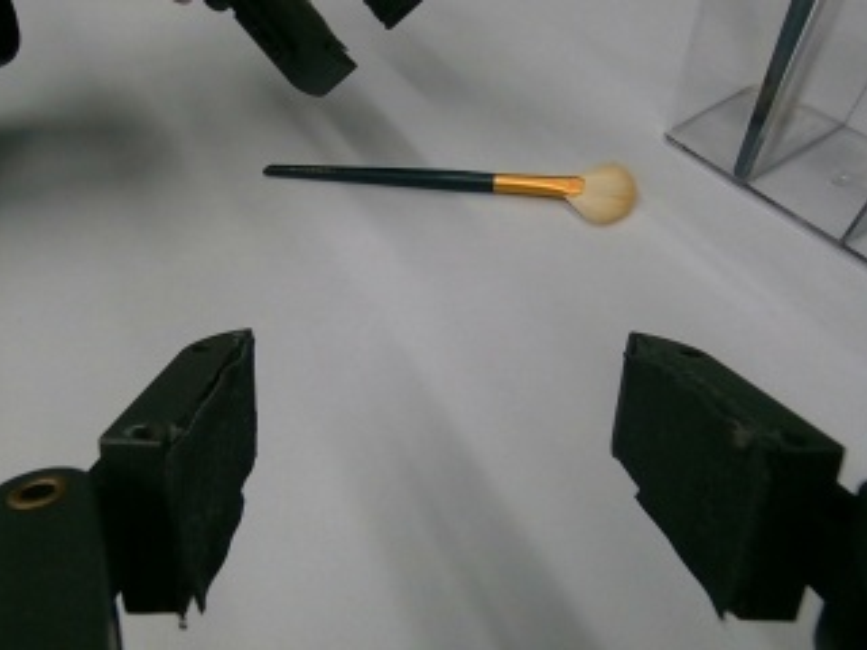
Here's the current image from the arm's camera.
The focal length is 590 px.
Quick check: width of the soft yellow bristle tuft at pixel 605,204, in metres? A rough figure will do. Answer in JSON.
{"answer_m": 0.02}
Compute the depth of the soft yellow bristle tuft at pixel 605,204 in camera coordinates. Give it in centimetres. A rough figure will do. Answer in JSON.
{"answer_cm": 23}
